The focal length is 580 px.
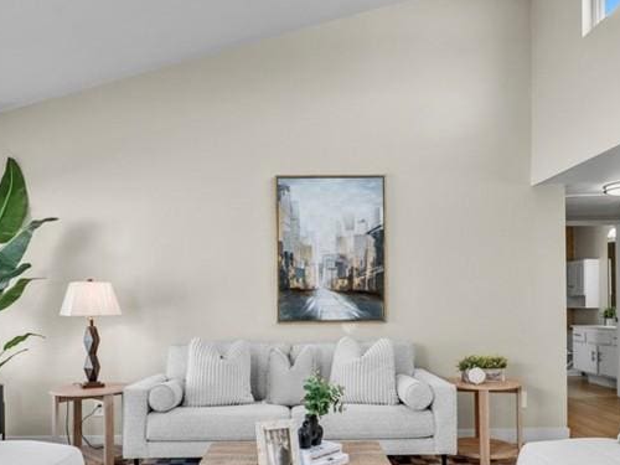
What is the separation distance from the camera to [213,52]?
16.0ft

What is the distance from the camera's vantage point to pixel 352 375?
13.0 feet

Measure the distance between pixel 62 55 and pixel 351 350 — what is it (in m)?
2.94

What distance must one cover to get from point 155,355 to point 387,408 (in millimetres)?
1968

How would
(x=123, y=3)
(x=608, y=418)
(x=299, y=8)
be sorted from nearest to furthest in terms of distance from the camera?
(x=123, y=3)
(x=299, y=8)
(x=608, y=418)

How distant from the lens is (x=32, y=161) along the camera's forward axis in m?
4.74

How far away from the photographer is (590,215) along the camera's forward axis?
7.45 m

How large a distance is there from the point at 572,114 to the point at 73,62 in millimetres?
3564

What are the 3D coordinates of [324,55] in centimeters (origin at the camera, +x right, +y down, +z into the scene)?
(11, -141, 491)

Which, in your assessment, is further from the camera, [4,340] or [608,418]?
[608,418]

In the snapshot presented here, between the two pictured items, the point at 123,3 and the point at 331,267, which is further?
the point at 331,267

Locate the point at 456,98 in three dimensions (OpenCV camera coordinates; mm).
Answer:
(1190, -1058, 4893)

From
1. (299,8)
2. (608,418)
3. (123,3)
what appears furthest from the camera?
(608,418)

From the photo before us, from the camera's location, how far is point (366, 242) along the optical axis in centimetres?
471

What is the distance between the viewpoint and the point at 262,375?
430cm

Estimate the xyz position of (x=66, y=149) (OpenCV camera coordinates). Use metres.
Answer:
(-1.98, -0.65, 4.77)

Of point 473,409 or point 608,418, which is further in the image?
point 608,418

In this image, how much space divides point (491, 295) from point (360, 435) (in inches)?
69.3

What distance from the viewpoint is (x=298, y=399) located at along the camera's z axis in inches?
161

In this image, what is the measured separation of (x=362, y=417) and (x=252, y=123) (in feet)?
8.25

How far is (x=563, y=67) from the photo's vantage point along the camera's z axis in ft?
14.2

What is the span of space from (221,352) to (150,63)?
2351 mm

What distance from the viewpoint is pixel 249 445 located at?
119 inches
